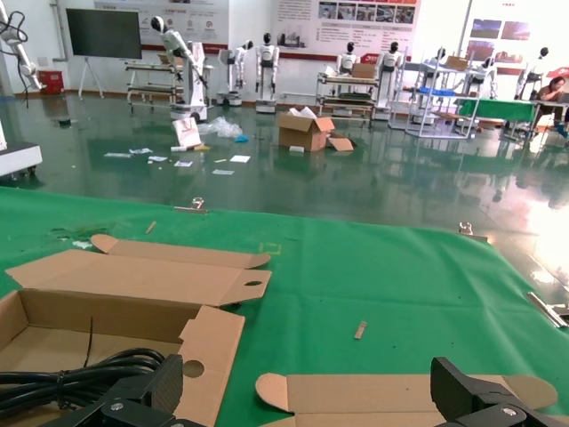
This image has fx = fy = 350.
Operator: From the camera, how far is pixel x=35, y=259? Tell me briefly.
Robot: The distance between the lens and pixel x=35, y=259 is 54.4 centimetres.
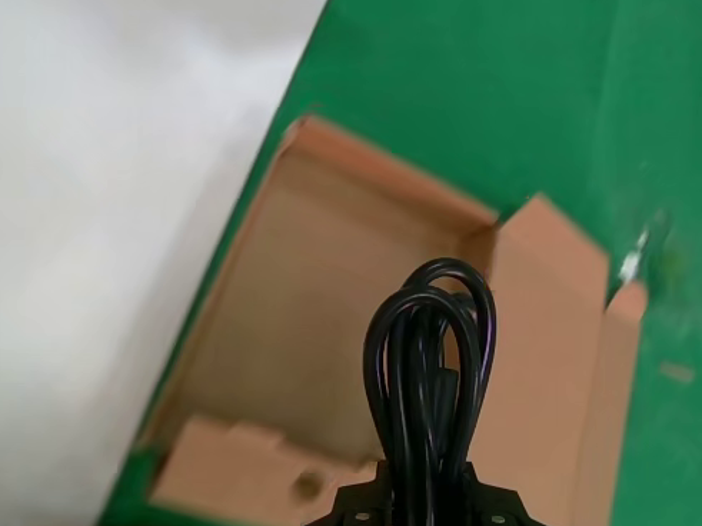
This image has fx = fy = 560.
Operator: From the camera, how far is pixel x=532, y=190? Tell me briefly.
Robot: The distance between the lens and pixel x=532, y=190 is 53.2 centimetres.
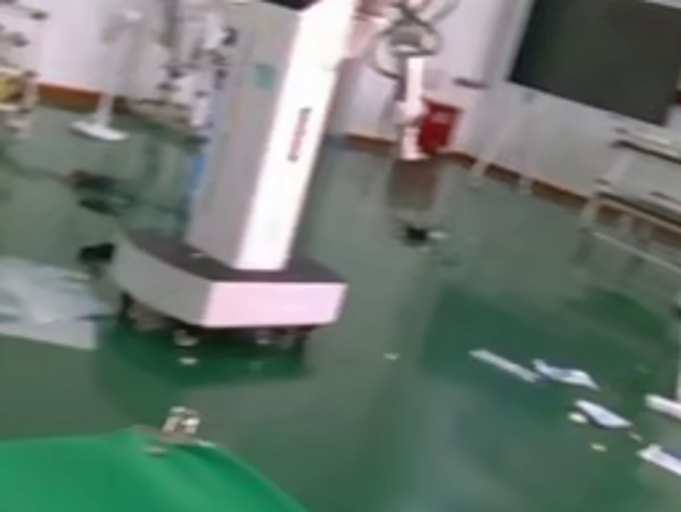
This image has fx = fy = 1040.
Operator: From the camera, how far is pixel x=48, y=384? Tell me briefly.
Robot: The distance between the lens and pixel x=48, y=384 is 271.5 centimetres.
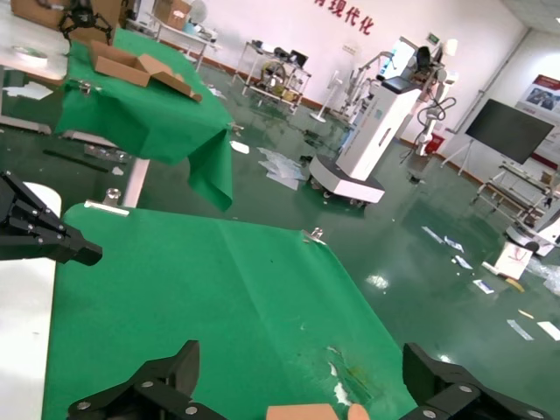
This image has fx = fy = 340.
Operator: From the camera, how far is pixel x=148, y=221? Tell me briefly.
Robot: The distance between the lens and pixel x=148, y=221 is 65.6 centimetres.
